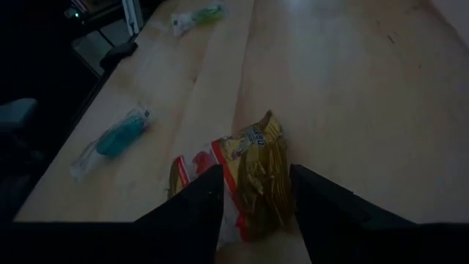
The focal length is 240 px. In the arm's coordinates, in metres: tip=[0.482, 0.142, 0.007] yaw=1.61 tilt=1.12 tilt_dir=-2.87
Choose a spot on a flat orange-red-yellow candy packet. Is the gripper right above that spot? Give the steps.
Flat orange-red-yellow candy packet: at (249, 172)
Going straight down, the gripper lands at: (263, 179)
Error right in the image ≈ -0.006 m
Error up in the image ≈ 0.004 m
Image right, in the arm's axes = (cos(yaw), sin(yaw)) = (cos(1.61), sin(1.61)) = (-0.039, 0.999)
Image up, in the arm's axes = (-sin(yaw), cos(yaw)) = (-0.999, -0.039)
Move = error right · image right + error up · image up = -0.006 · (-0.039, 0.999) + 0.004 · (-0.999, -0.039) = (-0.004, -0.006) m
Target = tip + move = (0.482, 0.142) + (-0.004, -0.006) = (0.478, 0.136) m
Distance to move = √((-0.004)² + (-0.006)²) = 0.007 m
Lined up (within 0.02 m)? 0.007 < 0.02, so yes
